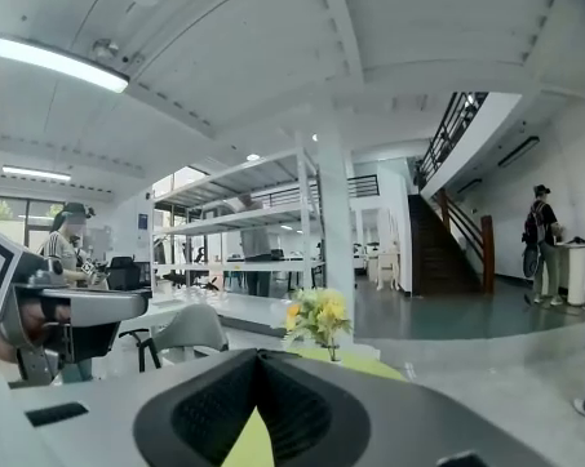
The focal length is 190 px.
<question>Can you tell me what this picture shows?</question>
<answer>It shows a wide, bright indoor workspace seen from behind a dark gripper, with furniture, a staircase and a few people in the background.</answer>
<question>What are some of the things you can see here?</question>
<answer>Flowers, a chair, metal shelving, a staircase, people, ceiling lights</answer>
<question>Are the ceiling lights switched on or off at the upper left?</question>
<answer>The long light at the upper left is switched on.</answer>
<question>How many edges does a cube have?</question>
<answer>Twelve edges</answer>
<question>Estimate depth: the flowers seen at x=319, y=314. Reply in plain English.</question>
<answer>It's about 0.5 m away.</answer>
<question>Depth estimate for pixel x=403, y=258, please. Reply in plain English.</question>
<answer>3.4 m, roughly.</answer>
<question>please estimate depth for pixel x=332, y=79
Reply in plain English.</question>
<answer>Around 1.9 m.</answer>
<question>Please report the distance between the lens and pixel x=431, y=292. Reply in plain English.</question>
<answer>Its depth is about 3.1 m.</answer>
